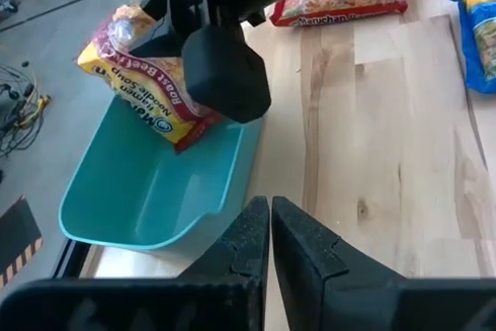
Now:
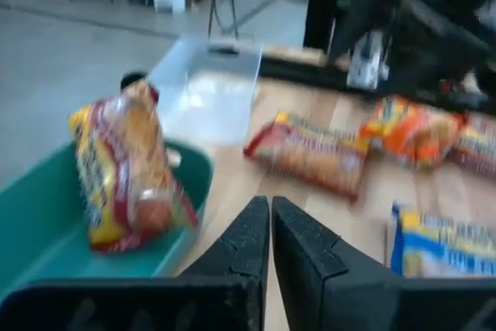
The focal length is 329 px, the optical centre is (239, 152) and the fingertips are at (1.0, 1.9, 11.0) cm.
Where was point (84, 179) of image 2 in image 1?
[140, 104]
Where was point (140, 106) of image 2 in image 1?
[142, 21]
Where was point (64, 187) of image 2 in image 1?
[130, 121]
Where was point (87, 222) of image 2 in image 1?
[160, 131]
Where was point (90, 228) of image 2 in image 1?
[165, 133]
